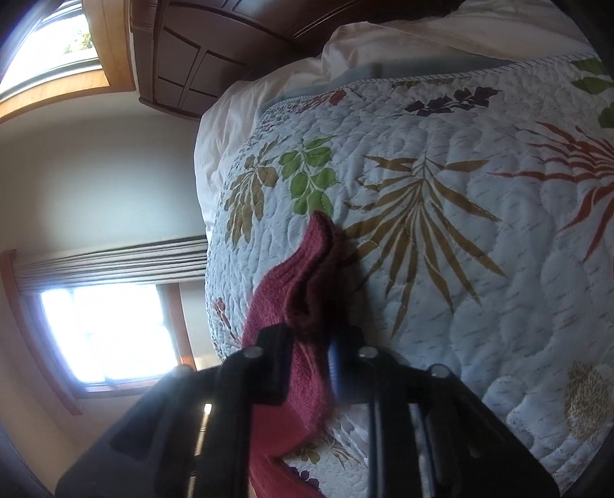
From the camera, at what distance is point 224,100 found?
533 millimetres

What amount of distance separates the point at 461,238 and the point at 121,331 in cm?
257.0

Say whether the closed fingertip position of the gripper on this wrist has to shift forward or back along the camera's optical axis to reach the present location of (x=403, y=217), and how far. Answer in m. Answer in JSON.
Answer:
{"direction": "back", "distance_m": 0.028}

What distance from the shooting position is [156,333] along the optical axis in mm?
1869

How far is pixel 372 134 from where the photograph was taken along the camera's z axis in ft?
0.444

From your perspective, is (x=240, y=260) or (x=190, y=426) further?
(x=240, y=260)

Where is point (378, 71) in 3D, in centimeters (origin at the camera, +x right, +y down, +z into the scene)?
(8.8, -22.5, 22.2)

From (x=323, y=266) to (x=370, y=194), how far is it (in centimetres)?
4.5

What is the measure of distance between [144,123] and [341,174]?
6.158 feet

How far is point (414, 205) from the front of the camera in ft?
0.322

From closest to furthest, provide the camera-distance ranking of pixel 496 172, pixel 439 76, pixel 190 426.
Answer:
pixel 190 426 < pixel 496 172 < pixel 439 76

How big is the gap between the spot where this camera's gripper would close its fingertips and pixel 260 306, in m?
0.051

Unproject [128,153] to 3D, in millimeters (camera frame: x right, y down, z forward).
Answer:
(-1310, -709, 1234)

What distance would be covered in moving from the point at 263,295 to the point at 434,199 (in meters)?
0.124

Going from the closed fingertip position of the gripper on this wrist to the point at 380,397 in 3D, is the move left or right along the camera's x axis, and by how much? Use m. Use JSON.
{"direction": "right", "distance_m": 0.019}

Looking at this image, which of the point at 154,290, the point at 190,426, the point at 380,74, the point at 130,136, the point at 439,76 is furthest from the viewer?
the point at 154,290

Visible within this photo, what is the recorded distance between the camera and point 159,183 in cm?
142.9

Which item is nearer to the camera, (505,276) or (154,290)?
(505,276)

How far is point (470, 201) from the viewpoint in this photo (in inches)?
3.03

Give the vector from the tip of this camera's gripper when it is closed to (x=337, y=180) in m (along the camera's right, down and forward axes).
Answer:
(0.017, -0.079, 0.009)

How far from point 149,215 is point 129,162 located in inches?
17.41

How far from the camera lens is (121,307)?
63.55 inches

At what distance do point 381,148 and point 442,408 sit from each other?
0.129 metres

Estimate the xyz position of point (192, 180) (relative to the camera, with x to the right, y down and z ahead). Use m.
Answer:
(-0.876, -0.531, 1.569)

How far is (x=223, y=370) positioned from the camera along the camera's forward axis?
0.222 feet

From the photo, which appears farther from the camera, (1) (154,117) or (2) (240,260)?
(1) (154,117)

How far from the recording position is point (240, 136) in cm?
50.6
